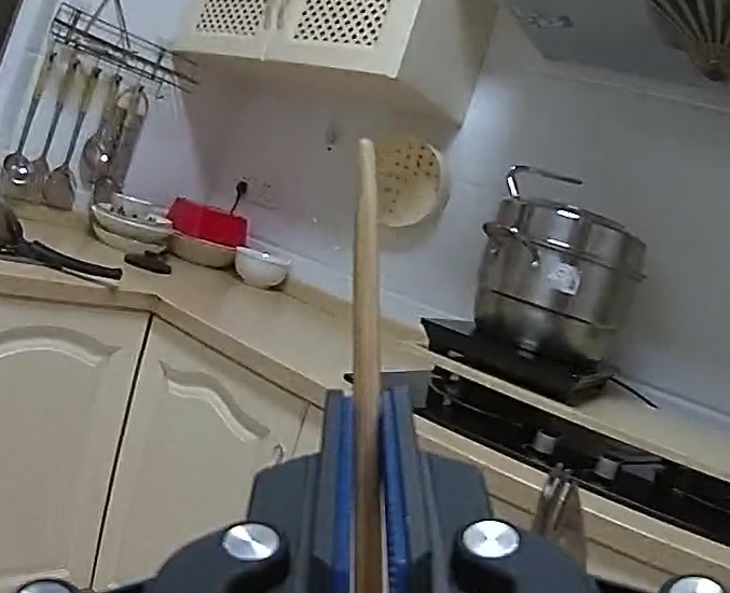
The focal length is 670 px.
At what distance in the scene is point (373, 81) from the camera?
53.42 inches

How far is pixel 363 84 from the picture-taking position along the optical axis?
1406mm

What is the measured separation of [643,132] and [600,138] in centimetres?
9.8

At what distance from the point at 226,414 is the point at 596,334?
62.6 cm

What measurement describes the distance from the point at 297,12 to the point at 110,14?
1.617 ft

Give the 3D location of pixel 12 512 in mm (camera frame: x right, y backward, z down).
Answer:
(-656, -1077, 418)

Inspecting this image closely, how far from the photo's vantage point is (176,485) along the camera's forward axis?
1150 mm

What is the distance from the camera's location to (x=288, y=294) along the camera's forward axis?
1.73 meters

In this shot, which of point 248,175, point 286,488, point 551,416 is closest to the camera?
point 286,488

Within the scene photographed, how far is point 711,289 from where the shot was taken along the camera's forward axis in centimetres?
121.2

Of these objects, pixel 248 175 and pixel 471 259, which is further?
pixel 248 175

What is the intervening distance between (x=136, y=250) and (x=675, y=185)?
121.6 centimetres

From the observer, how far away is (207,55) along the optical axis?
160.7 centimetres

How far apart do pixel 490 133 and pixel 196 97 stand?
0.85 meters

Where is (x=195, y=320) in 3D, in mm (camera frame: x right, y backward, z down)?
(-297, -1145, 45)

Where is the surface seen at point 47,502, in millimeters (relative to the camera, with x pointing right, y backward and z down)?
(-607, -1138, 408)

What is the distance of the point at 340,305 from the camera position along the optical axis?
1650 mm

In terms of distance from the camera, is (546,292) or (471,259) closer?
(546,292)

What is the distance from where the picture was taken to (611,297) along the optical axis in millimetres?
1036

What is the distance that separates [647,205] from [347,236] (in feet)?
2.43

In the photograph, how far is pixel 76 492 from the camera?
46.70 inches

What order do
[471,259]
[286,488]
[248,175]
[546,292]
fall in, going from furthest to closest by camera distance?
[248,175], [471,259], [546,292], [286,488]

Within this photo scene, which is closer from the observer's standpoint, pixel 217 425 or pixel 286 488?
pixel 286 488
